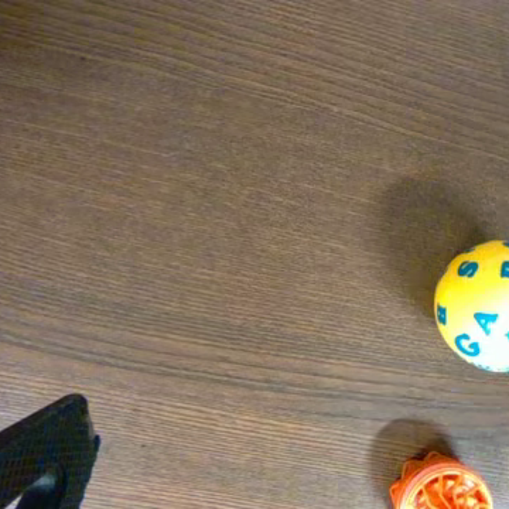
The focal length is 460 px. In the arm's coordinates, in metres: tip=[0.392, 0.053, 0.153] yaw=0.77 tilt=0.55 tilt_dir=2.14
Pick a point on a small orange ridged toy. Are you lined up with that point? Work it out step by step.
Small orange ridged toy: at (439, 485)
Going straight down, the gripper lands at: (279, 340)
Gap right in the picture ≈ 0.083 m
Gap up in the picture ≈ -0.075 m
Picture right, in the arm's axes = (cos(yaw), sin(yaw)) = (cos(0.77), sin(0.77)) = (0.718, 0.696)
Picture up, in the arm's axes = (-sin(yaw), cos(yaw)) = (-0.696, 0.718)
Move = gap right × picture right + gap up × picture up = 0.083 × (0.718, 0.696) + (-0.075) × (-0.696, 0.718) = (0.112, 0.004) m
New position = tip + move = (0.392, 0.053) + (0.112, 0.004) = (0.504, 0.057) m
Length of the move = √(0.112² + 0.004²) = 0.112 m
Lined up (within 0.02 m)? 0.112 ≥ 0.02, so no
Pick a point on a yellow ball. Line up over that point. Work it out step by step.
Yellow ball: at (502, 299)
Going straight down, the gripper lands at: (279, 340)
Gap right in the picture ≈ 0.099 m
Gap up in the picture ≈ 0.024 m
Picture right, in the arm's axes = (cos(yaw), sin(yaw)) = (cos(0.77), sin(0.77)) = (0.718, 0.696)
Picture up, in the arm's axes = (-sin(yaw), cos(yaw)) = (-0.696, 0.718)
Move = gap right × picture right + gap up × picture up = 0.099 × (0.718, 0.696) + 0.024 × (-0.696, 0.718) = (0.054, 0.086) m
New position = tip + move = (0.392, 0.053) + (0.054, 0.086) = (0.446, 0.139) m
Length of the move = √(0.054² + 0.086²) = 0.102 m
Already lined up (within 0.02 m)? 0.102 ≥ 0.02, so no
